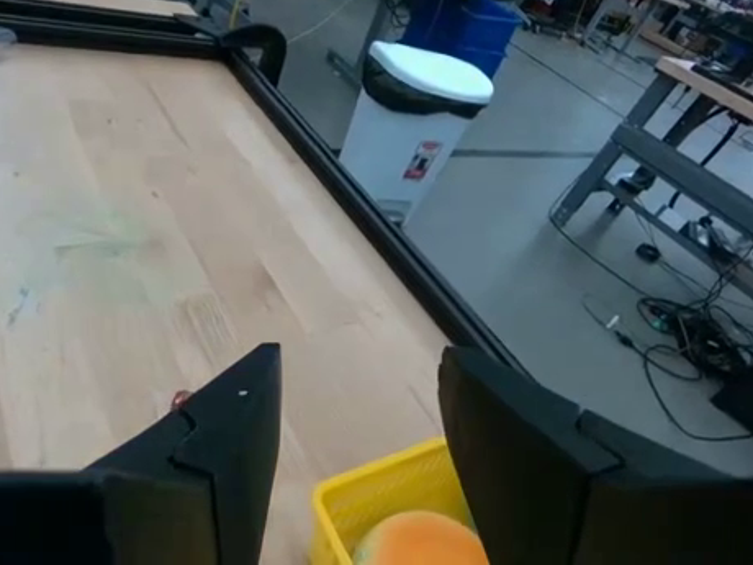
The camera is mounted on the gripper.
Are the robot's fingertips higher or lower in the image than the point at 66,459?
higher
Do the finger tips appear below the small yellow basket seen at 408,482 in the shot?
no
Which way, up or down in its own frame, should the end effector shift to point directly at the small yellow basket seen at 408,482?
down
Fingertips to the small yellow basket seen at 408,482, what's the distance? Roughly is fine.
approx 18 centimetres
